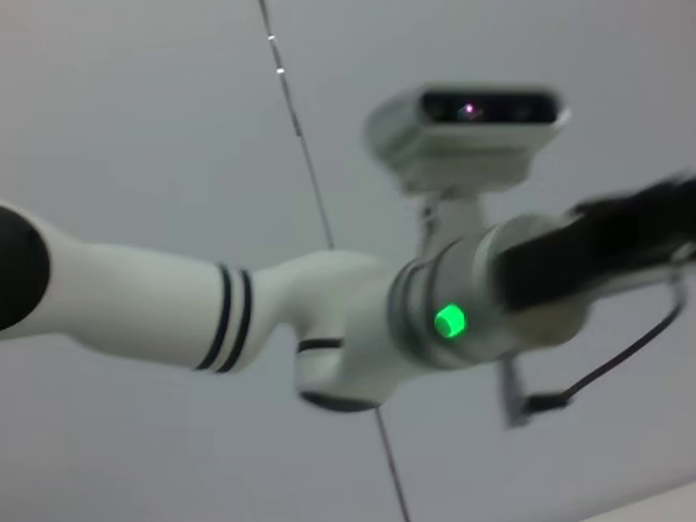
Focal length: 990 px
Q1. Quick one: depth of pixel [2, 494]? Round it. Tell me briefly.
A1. Pixel [2, 494] sits 84 cm from the camera.

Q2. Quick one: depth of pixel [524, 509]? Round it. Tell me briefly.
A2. Pixel [524, 509] sits 89 cm from the camera.

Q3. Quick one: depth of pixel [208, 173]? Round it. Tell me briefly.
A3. Pixel [208, 173] sits 86 cm from the camera.

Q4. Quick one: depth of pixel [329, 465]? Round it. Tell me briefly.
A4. Pixel [329, 465] sits 87 cm from the camera.

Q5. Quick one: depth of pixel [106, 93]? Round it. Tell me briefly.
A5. Pixel [106, 93] sits 85 cm from the camera.

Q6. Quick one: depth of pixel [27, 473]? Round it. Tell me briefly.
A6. Pixel [27, 473] sits 84 cm from the camera.

